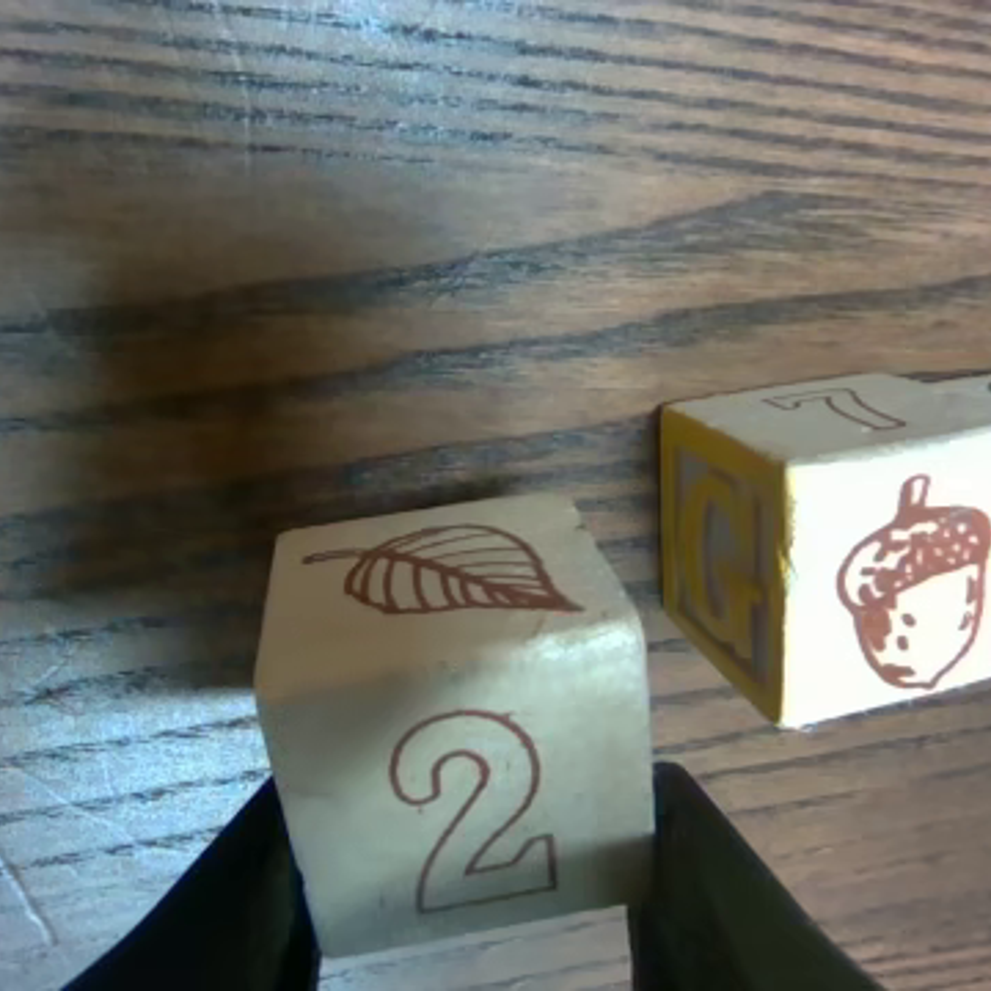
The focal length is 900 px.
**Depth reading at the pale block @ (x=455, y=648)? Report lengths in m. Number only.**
0.073

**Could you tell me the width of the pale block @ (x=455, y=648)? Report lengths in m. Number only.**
0.032

